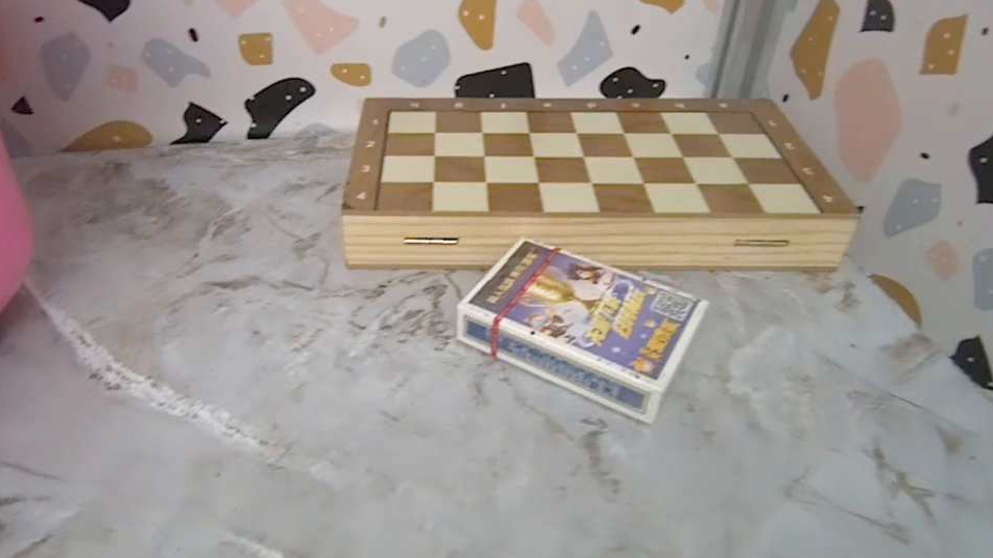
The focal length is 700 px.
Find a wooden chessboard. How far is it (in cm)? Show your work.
Position in the image: (670, 185)
Edge pixels: (348, 182), (837, 184)
Span in the image = √((837 - 348)² + (184 - 182)²) = 489 px
Physical span ≈ 23.8 cm
Distance from the camera = focal length × physical span / span in the image = 700 × 23.8 / 489 = 34.1 cm
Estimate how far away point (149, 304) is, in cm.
31.7
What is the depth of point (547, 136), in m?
0.374
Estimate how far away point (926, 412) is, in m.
0.273
